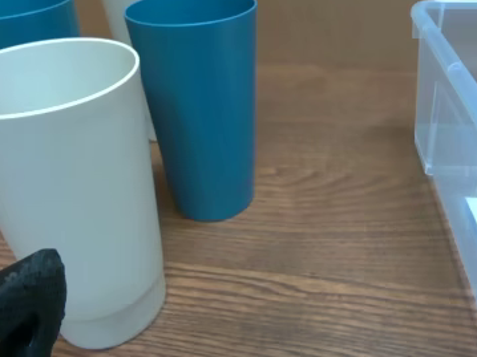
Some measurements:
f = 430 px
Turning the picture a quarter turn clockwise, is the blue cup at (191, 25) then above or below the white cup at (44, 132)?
below

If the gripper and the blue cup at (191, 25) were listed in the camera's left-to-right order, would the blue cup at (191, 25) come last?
no

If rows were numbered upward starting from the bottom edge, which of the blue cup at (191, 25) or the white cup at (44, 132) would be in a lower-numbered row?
the white cup

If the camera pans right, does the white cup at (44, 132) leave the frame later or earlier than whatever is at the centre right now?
earlier

